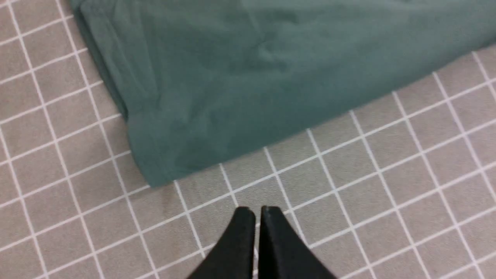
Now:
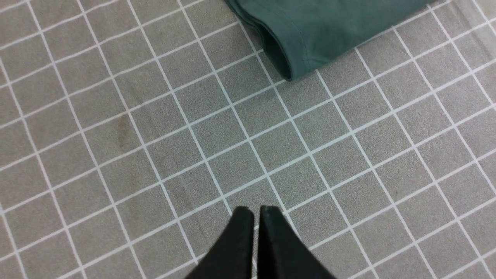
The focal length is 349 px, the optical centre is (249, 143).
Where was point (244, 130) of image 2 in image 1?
[288, 199]
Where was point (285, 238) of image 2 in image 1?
on the gripper
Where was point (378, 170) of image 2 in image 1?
[422, 247]
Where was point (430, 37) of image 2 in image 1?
[483, 108]
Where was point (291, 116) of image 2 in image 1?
[336, 186]
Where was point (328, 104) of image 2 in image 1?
[374, 176]
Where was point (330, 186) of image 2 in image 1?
[373, 262]
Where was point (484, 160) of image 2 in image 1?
out of view
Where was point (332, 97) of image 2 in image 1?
[379, 168]
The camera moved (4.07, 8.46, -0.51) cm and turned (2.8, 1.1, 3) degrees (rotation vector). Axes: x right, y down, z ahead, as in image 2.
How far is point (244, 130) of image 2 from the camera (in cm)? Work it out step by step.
Match in image 1: (288, 199)
Lens distortion: small
Corrected for the turn = (288, 199) rotated by (-2.8, -1.1, -3) degrees = (285, 215)
Disparity in y = 215 - 130 = 85 px
Pixels from centre = 215 - 143 = 72 px
Depth = (focal length × move down - pixels from centre × move ahead) / disparity = (349 × 8.46 - 72 × (-0.51)) / 85 = (2952.54 - (-36.72)) / 85 = 2989.26 / 85 = 35.2 cm
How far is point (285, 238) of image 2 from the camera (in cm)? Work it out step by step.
Match in image 1: it moves with the camera, so can't triangulate
Estimated depth ≈ 9.2 cm
